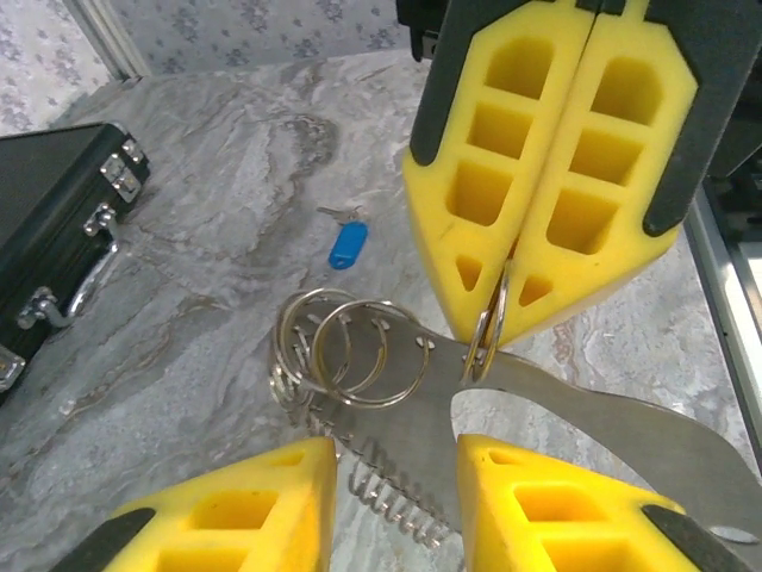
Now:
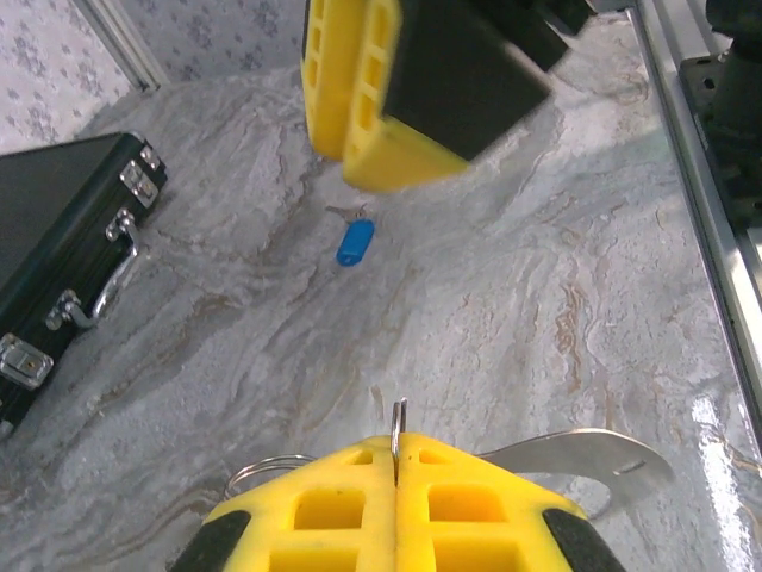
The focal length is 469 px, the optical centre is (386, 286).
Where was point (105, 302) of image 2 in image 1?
[82, 300]
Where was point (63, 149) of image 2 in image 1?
[39, 138]
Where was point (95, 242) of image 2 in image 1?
[73, 237]
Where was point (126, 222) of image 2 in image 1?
[107, 217]
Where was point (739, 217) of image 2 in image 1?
[732, 231]
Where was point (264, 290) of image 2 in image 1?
[253, 291]
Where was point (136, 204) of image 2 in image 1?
[117, 198]
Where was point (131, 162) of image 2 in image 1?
[113, 155]
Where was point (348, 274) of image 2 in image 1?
[340, 278]
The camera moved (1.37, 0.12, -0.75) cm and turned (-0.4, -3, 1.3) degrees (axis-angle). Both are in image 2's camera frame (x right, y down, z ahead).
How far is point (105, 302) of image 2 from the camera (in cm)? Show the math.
Match in image 1: (82, 300)
Lens distortion: small
With the camera's turn undone = (82, 300) rotated by (0.4, 3, -1.3) degrees = (116, 303)
Shift in x = 116 - 105 = 11 px
Pixels from centre = 116 - 386 = -270 px
Depth = (focal length * move right - pixels from centre * move ahead) / shift = (469 * 1.37 - (-270) * (-0.75)) / 11 = (642.53 - 202.5) / 11 = 440.03 / 11 = 40.0 cm
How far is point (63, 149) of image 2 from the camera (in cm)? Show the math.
Match in image 1: (39, 138)
Lens distortion: small
With the camera's turn undone = (39, 138) rotated by (0.4, 3, -1.3) degrees = (72, 147)
Shift in x = 72 - 63 = 9 px, too small to triangulate
Depth by eye ≈ 46.9 cm
